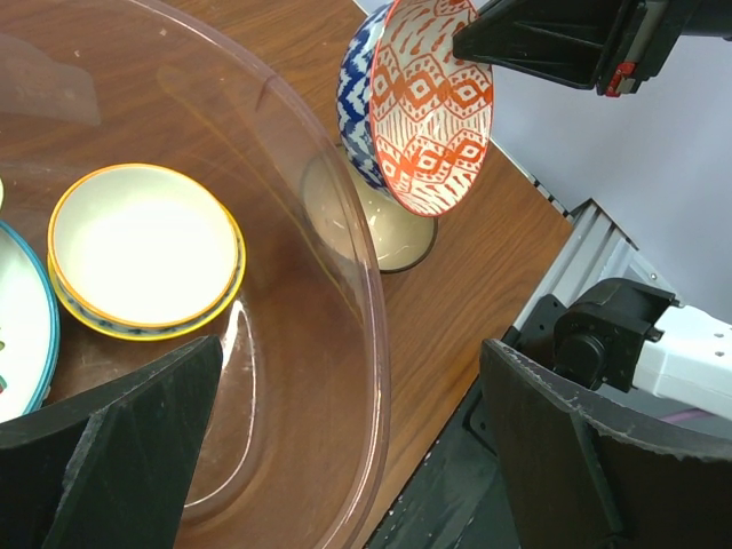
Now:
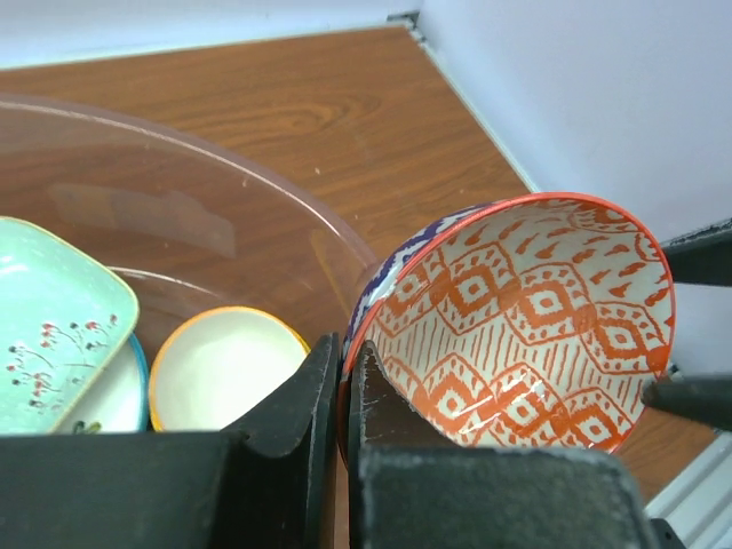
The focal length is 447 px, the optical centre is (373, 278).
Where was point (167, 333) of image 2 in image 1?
[42, 228]
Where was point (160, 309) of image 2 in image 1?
[22, 204]
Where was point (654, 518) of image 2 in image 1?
[544, 296]
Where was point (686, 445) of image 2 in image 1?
[556, 238]
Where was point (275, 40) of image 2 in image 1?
out of view
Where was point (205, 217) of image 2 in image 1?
[49, 70]
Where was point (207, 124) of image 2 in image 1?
out of view
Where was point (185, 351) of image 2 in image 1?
[82, 220]
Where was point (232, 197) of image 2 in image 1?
[81, 29]
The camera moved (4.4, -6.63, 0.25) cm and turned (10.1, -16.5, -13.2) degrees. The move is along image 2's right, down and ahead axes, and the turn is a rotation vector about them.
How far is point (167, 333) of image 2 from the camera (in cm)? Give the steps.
Match in image 1: (42, 228)
Lens distortion: small
With the camera's turn undone = (42, 228) rotated by (-10.1, 16.5, 13.2) degrees = (221, 259)
Shift in y = 259 - 333 = -74 px
Pixels from centre = 259 - 278 = -19 px
Depth = (focal length * move down - pixels from centre * move ahead) / shift = (447 * (-6.63) - (-19) * 0.25) / (-74) = (-2963.61 - (-4.75)) / (-74) = -2958.86 / (-74) = 40.0 cm
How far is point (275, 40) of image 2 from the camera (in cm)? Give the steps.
Match in image 1: out of view, so can't triangulate
Depth ~ 60.8 cm
